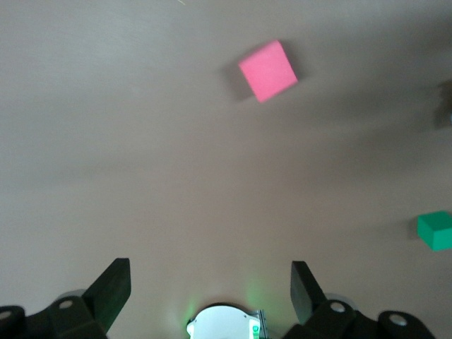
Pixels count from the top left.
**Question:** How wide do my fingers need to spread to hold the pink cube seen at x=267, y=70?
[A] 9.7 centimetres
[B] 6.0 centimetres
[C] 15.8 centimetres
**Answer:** B

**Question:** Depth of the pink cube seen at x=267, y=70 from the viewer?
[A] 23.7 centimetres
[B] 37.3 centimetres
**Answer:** B

